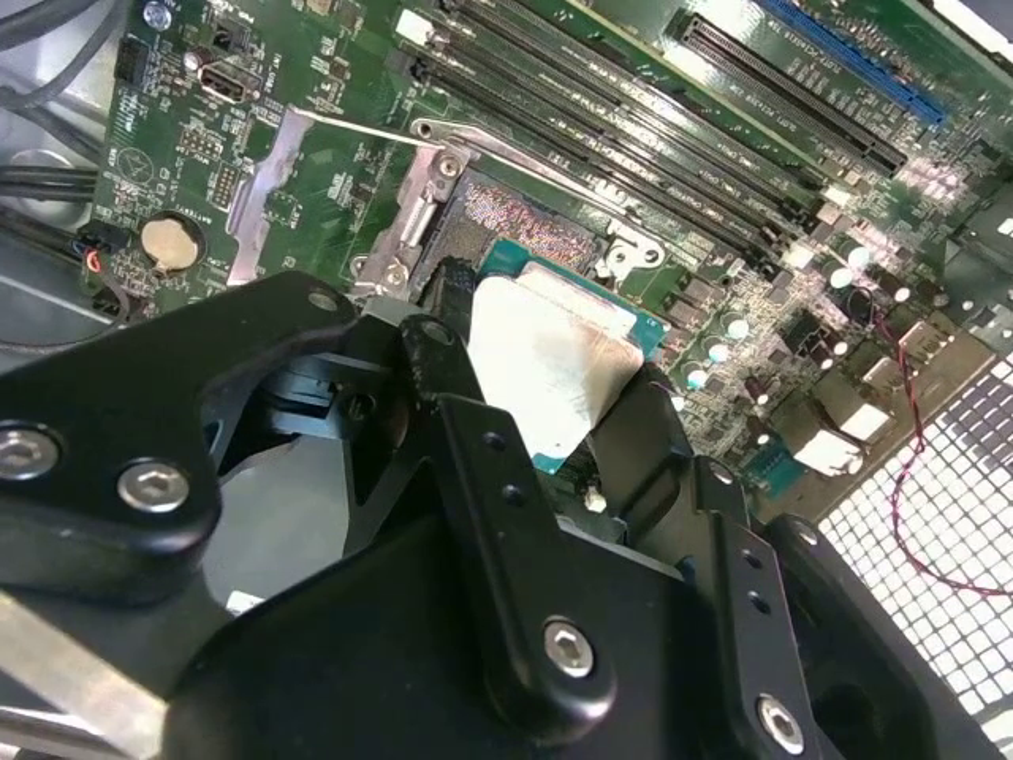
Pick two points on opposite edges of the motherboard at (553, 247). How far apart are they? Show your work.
Actual span ≈ 31.1 cm
Edge pixels: (127, 247), (952, 247)
Span in the image = 952 - 127 = 825 px
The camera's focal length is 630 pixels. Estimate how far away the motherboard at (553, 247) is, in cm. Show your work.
Distance = focal length × actual span / span in the image = 630 × 31.1 / 825 = 23.7 cm
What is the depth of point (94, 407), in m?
0.064
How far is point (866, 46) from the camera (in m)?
0.179
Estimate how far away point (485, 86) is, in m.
0.203
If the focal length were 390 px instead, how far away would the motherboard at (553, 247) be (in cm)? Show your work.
Distance = focal length × actual span / span in the image = 390 × 31.1 / 825 = 14.7 cm
